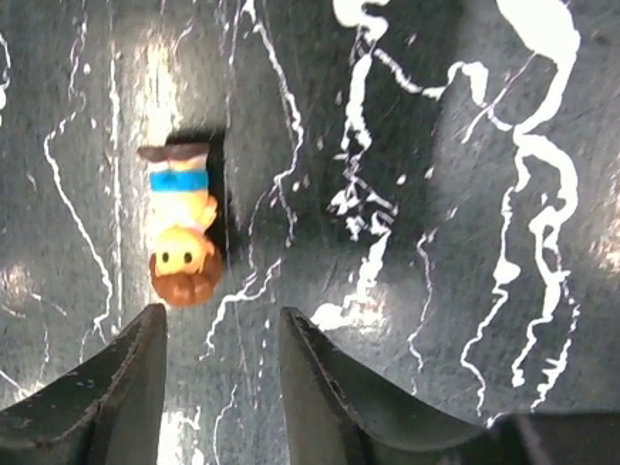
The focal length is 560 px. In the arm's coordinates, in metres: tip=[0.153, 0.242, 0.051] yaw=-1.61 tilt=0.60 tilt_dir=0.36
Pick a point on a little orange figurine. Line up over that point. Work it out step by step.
Little orange figurine: pixel (186, 263)
Where the gripper would land: (255, 267)
Offset right in the picture ≈ -0.016 m
Offset up in the picture ≈ 0.008 m
Picture right, in the arm's axes = (cos(yaw), sin(yaw)) = (cos(-1.61), sin(-1.61)) = (-0.039, -0.999)
Picture up, in the arm's axes = (-sin(yaw), cos(yaw)) = (0.999, -0.039)
Move = offset right × picture right + offset up × picture up = -0.016 × (-0.039, -0.999) + 0.008 × (0.999, -0.039) = (0.009, 0.016) m
Target = tip + move = (0.153, 0.242) + (0.009, 0.016) = (0.162, 0.258) m
Distance to move = √(0.009² + 0.016²) = 0.018 m
Lined up to begin with (within 0.02 m)? 0.018 < 0.02, so yes
